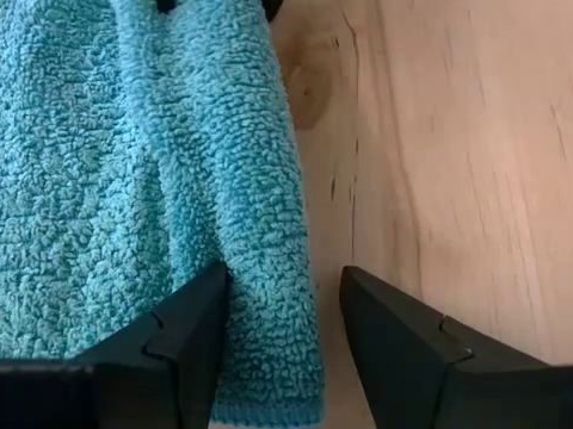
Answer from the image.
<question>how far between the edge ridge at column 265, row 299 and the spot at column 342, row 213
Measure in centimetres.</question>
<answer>3.5 cm.</answer>
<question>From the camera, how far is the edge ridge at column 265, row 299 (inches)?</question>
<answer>3.8 in.</answer>
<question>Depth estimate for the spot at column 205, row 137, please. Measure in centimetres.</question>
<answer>10.7 cm.</answer>
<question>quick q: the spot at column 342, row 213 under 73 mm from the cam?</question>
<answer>No.</answer>
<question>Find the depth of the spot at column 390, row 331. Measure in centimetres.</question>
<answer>7.8 cm.</answer>
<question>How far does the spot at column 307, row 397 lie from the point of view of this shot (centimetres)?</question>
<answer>9.4 cm.</answer>
